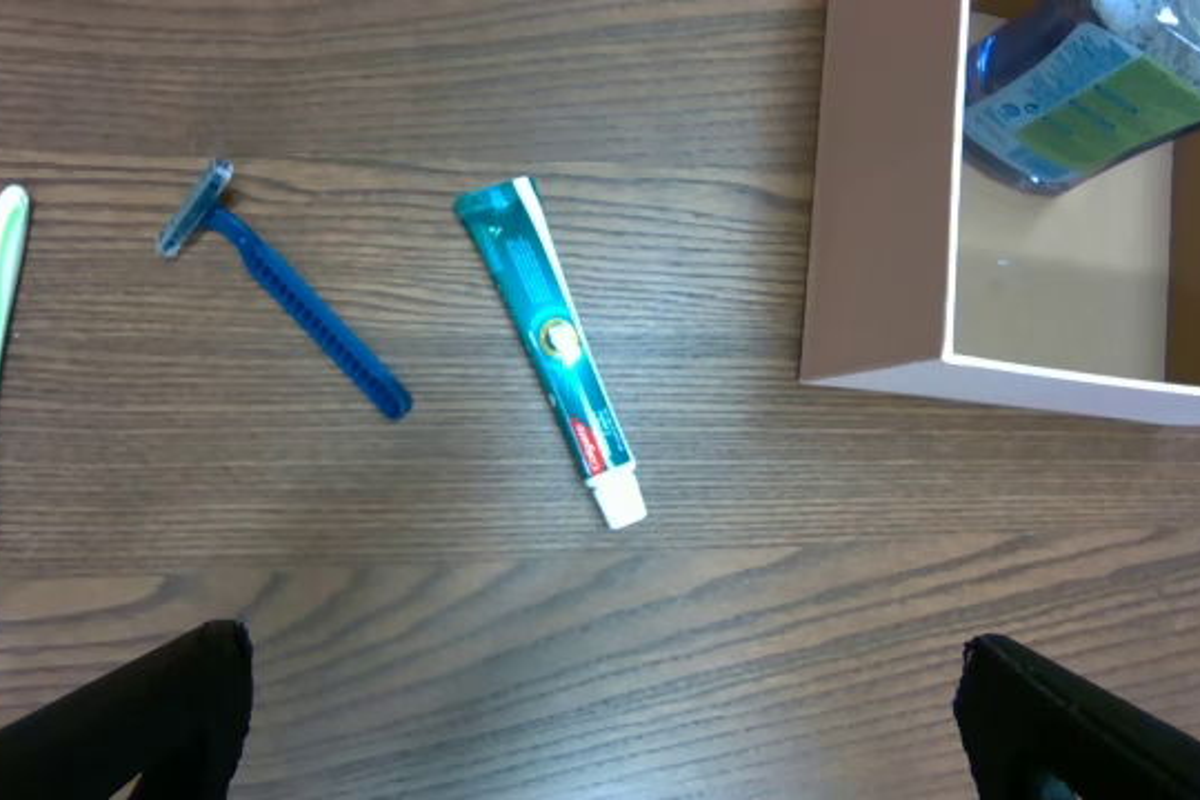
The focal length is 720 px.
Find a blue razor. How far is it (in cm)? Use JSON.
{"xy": [203, 212], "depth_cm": 26.7}
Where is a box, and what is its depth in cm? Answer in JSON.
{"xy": [1107, 301], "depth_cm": 33.7}
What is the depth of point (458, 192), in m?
0.293
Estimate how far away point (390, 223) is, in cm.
28.8
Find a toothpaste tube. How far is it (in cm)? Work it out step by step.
Position in the image: (501, 210)
Opposite edges: (491, 187), (615, 528)
Span in the image = √((615 − 491)² + (528 − 187)²) = 363 px
Physical span ≈ 14.4 cm
Depth = focal length × physical span ÷ span in the image = 720 × 14.4 ÷ 363 = 28.6 cm
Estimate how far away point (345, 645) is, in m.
0.277
